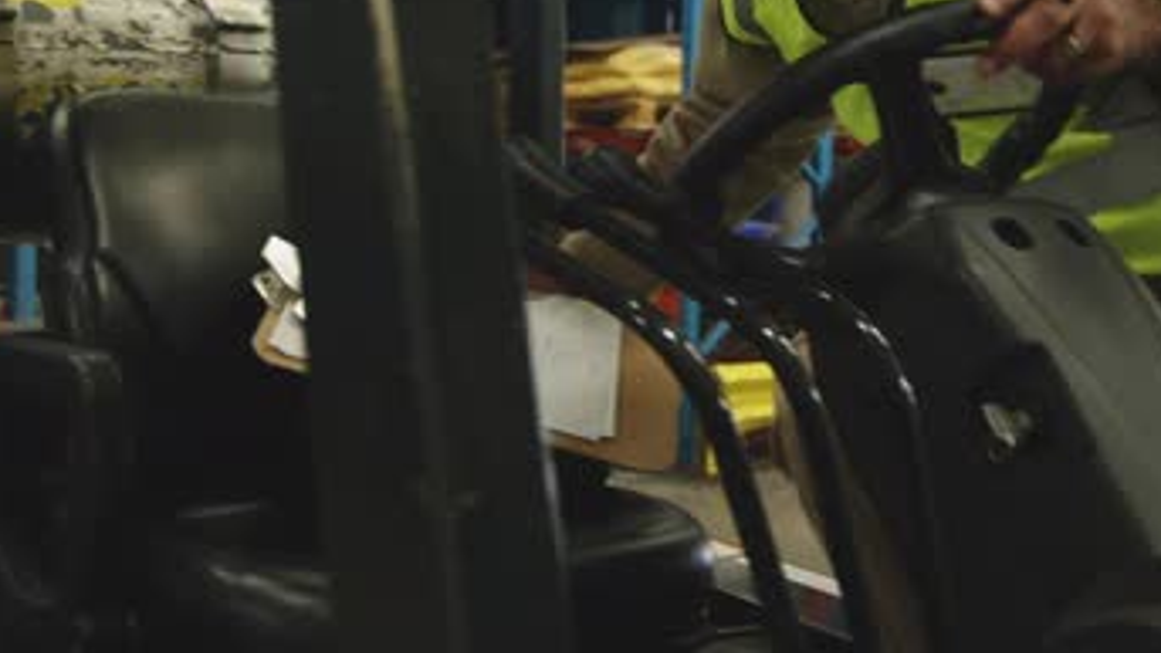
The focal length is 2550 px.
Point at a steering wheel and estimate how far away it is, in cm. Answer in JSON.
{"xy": [895, 109], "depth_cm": 194.9}
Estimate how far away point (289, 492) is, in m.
2.442
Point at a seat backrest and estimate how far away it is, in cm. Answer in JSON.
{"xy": [177, 282], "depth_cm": 238.3}
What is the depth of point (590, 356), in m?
2.147
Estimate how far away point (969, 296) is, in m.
1.837
